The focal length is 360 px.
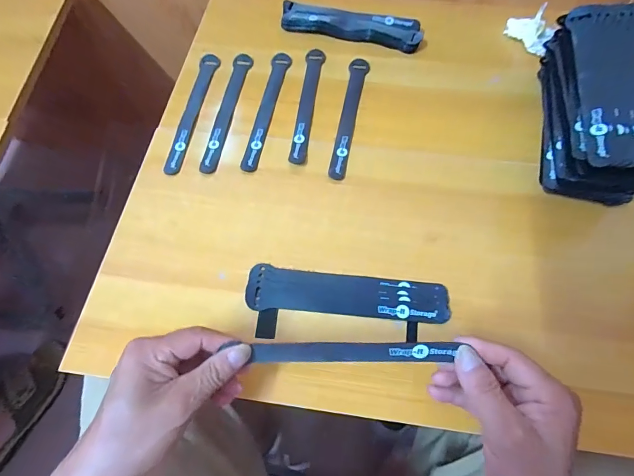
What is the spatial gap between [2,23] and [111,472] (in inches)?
28.43

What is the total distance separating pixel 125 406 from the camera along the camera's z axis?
0.24 metres

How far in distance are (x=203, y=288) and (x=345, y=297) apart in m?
0.15

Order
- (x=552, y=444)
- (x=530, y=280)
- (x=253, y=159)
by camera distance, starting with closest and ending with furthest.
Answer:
(x=552, y=444)
(x=530, y=280)
(x=253, y=159)

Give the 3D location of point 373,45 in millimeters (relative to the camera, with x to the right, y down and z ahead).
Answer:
(81, -276, 518)

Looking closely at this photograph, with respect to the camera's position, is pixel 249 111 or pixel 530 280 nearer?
pixel 530 280

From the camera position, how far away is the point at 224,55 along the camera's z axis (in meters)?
0.51

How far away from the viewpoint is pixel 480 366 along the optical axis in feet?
0.87

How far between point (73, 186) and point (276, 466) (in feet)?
2.96

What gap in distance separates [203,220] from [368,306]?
20.7 cm

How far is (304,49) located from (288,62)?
0.03 m

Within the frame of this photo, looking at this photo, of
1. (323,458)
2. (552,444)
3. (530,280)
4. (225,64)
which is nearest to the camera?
(552,444)

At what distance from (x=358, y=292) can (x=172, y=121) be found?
32.4 cm

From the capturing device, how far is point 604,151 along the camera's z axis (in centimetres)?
32.3

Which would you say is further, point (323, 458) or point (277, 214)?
point (323, 458)

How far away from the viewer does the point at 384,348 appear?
287mm

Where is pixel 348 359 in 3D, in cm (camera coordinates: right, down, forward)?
(2.6, 9.9, 29.3)

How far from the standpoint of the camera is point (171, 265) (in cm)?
38.2

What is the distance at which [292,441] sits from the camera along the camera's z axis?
0.75 m

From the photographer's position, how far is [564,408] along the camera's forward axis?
238 millimetres

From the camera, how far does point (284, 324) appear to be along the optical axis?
1.173 ft

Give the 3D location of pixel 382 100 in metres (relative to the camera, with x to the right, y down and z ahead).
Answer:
(0.086, -0.179, 0.471)

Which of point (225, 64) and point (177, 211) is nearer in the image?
point (177, 211)
